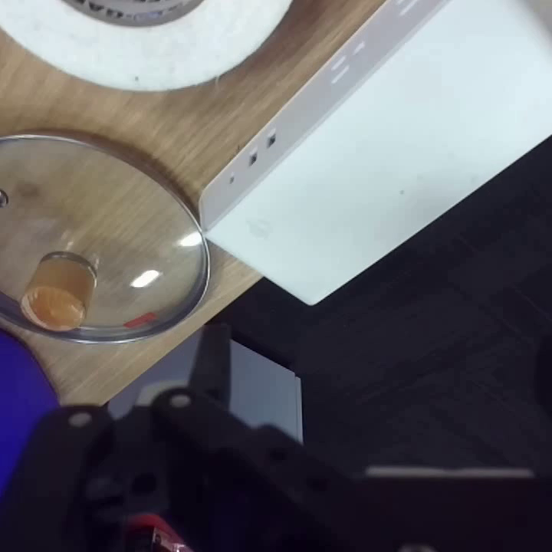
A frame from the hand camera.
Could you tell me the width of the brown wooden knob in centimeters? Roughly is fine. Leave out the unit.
4
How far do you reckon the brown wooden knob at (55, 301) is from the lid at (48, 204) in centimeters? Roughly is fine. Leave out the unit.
6
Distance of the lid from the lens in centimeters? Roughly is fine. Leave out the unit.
33
